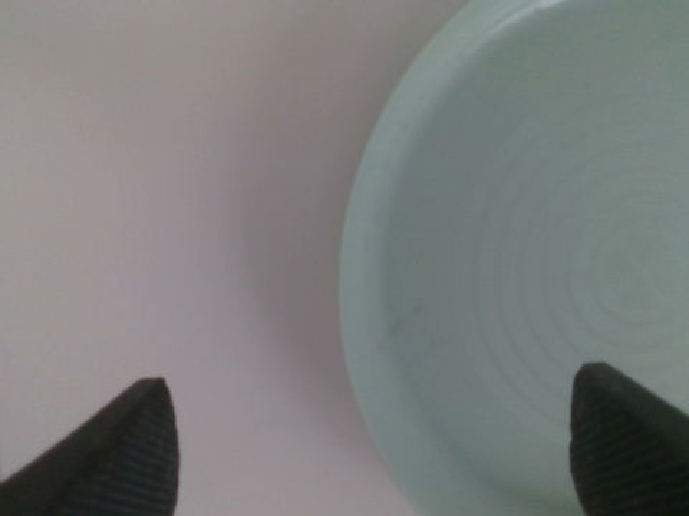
In the wrist camera frame, the gripper points at the mint green bowl at pixel (580, 217) by going up.
The lateral move that lines the hand up with the mint green bowl at pixel (580, 217) is 6.0 centimetres to the right.
